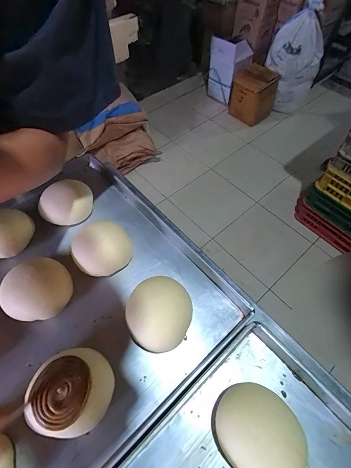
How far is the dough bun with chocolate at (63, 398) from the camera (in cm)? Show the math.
Edges: (25, 392), (114, 392)
Physical span: about 10.6 cm
Span in pixels = 114 - 25 = 89 px
Focal length: about 250 px
Depth = focal length * physical span / span in pixels = 250 * 10.6 / 89 = 29.8 cm
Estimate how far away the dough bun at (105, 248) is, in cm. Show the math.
Edges: (70, 248), (133, 248)
Physical span: about 10.1 cm
Span in pixels = 133 - 70 = 63 px
Depth = focal length * physical span / span in pixels = 250 * 10.1 / 63 = 40.1 cm
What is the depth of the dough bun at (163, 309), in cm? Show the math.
Edges: (158, 275), (158, 353)
Physical span: about 11.0 cm
Span in pixels = 353 - 275 = 78 px
Depth = focal length * physical span / span in pixels = 250 * 11.0 / 78 = 35.3 cm
